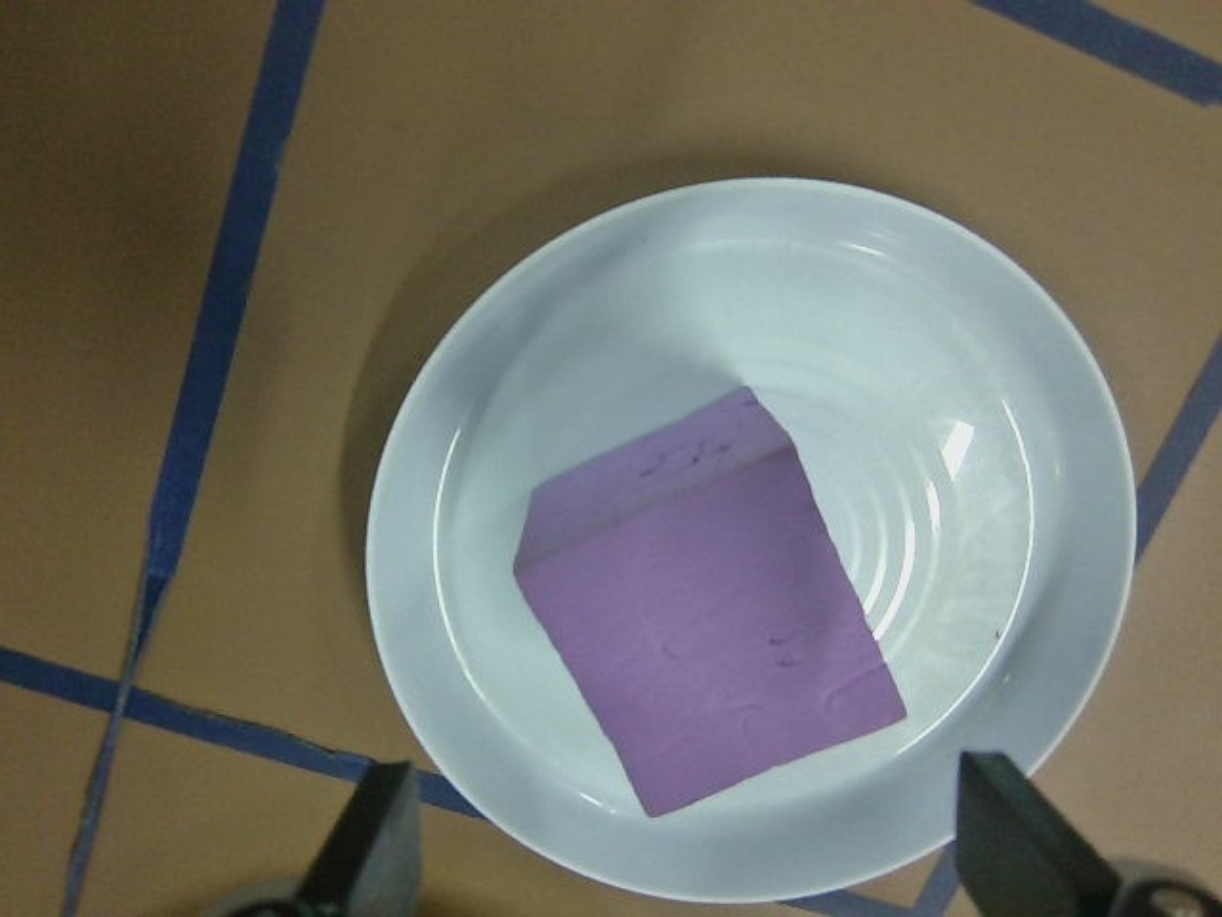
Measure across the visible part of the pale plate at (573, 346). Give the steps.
Real span ≈ 19.4 cm
Edges: (452, 783), (1047, 295)
Span in the image = √((1047 - 452)² + (783 - 295)²) = 770 px
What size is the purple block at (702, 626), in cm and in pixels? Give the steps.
Real span ≈ 8.3 cm
Edges: (625, 443), (764, 771)
Span in the image = √((764 - 625)² + (771 - 443)²) = 356 px
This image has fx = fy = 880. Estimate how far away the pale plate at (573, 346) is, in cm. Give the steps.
Depth = focal length × real span / span in the image = 880 × 19.4 / 770 = 22.2 cm
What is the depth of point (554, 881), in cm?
26.8
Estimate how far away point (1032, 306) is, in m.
0.214
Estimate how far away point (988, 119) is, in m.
0.214
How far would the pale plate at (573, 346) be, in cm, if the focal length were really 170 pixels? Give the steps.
Depth = focal length × real span / span in the image = 170 × 19.4 / 770 = 4.3 cm
